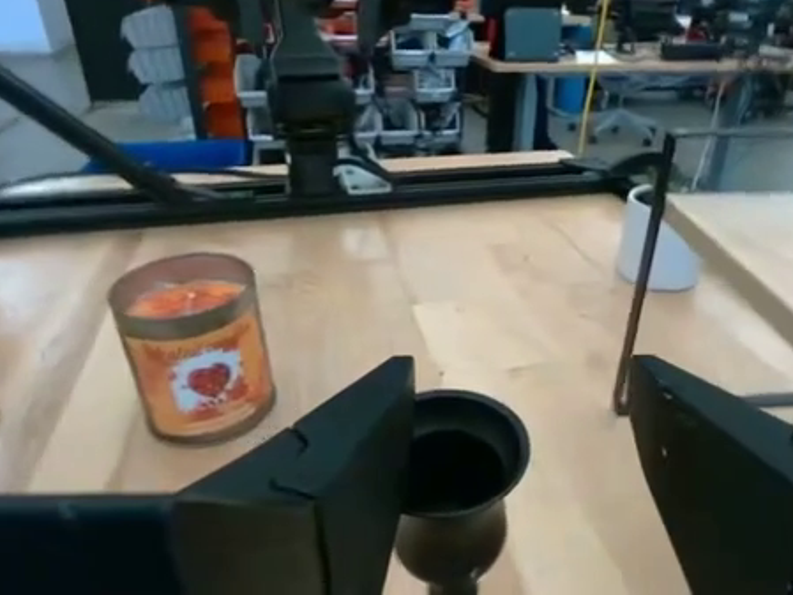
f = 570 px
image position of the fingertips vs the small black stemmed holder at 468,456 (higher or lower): higher
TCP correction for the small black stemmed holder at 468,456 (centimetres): 1.0 left / 2.3 down
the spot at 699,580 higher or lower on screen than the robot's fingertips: lower
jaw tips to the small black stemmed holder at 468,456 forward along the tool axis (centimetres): 0.6
